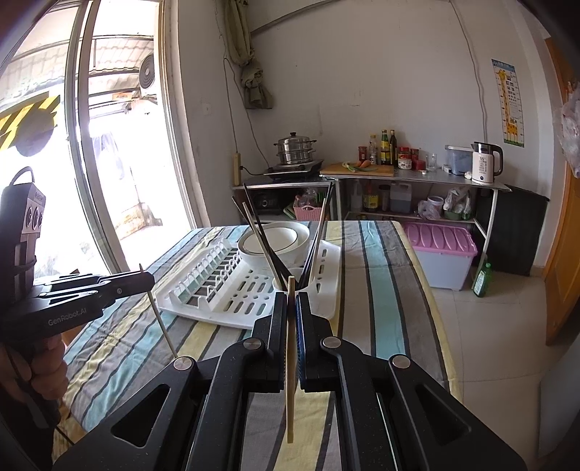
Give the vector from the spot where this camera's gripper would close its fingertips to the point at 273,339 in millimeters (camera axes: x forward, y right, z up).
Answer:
(-48, -7, -1)

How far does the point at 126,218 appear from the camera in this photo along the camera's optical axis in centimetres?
303.0

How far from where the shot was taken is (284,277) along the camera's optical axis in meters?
0.356

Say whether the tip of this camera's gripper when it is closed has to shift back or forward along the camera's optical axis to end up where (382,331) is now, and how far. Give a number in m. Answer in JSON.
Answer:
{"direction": "forward", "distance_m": 0.172}

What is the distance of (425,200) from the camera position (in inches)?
54.76

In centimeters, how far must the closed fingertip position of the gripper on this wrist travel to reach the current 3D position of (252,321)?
24.0

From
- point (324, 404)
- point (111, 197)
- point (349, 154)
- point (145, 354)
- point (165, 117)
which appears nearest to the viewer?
point (324, 404)

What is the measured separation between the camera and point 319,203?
1366mm

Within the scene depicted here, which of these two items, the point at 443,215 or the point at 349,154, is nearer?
the point at 443,215

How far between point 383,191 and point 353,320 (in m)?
1.331

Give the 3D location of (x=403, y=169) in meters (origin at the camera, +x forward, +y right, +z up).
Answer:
(1.264, 0.752, 0.485)

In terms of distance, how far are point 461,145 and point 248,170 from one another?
162.1cm

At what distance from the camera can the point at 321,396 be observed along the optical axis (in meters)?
0.227

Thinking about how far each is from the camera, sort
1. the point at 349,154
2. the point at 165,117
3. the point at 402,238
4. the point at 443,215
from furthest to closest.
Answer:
the point at 349,154
the point at 443,215
the point at 165,117
the point at 402,238

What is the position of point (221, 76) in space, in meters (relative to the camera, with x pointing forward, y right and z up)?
(1.205, -0.473, 1.181)

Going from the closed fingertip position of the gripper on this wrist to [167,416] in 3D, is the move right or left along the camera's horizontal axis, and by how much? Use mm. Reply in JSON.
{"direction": "left", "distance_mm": 35}

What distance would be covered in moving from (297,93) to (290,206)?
0.917 meters

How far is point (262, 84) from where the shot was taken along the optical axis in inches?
58.34

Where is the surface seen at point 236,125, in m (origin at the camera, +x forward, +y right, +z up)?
(1.450, -0.379, 0.869)

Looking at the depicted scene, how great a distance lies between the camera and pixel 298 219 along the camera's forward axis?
4.767 feet

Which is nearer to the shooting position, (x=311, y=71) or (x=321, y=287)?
(x=321, y=287)

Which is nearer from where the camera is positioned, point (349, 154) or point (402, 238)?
point (402, 238)

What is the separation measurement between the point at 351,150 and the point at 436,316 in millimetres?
1475

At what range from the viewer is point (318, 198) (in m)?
1.378

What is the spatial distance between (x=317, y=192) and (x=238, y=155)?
0.603 m

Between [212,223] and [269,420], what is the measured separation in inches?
53.14

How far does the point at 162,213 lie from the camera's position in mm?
2824
